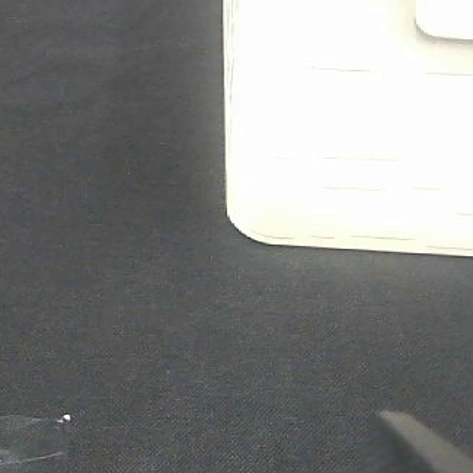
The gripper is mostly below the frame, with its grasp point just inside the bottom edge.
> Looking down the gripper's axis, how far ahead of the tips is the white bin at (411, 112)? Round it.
About 27cm.
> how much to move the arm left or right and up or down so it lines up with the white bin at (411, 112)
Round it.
Translate 14cm right and 2cm up.
